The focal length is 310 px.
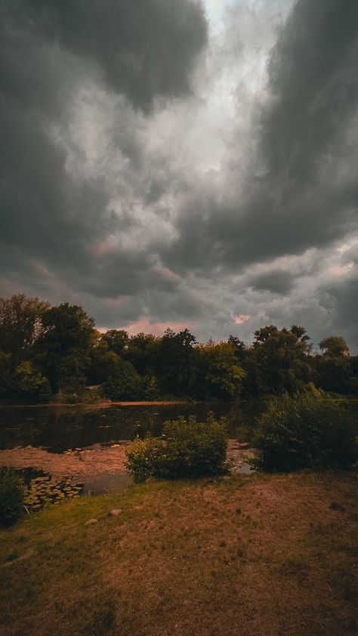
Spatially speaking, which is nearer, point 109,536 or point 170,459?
point 109,536

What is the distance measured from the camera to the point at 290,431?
8859mm

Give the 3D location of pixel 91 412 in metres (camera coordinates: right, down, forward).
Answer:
(-8.98, 9.60, 31.14)

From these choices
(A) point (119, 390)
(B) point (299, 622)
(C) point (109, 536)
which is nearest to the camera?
(B) point (299, 622)

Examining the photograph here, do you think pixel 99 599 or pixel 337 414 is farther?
pixel 337 414

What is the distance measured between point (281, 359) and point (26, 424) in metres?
44.8

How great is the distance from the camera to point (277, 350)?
188 feet

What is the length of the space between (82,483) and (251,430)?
1297 centimetres

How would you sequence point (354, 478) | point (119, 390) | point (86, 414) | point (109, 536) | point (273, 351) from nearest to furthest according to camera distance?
point (109, 536), point (354, 478), point (86, 414), point (119, 390), point (273, 351)

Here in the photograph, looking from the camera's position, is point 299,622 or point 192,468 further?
point 192,468

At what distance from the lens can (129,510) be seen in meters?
6.87

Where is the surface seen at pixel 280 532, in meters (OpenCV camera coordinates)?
(1.80, 3.81, 5.41)

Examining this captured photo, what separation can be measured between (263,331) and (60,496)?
230 feet

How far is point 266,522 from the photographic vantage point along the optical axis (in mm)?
5832

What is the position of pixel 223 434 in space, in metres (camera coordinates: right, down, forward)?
(1.35, 3.50, 9.16)

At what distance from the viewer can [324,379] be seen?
60.5 metres

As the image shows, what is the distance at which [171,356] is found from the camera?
4762cm

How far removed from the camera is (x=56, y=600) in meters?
4.10

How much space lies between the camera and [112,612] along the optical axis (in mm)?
3764

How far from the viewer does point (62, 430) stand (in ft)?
67.8

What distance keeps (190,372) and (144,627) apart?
43.6 meters

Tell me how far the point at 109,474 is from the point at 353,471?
26.1ft

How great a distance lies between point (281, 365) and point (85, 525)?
54600 millimetres
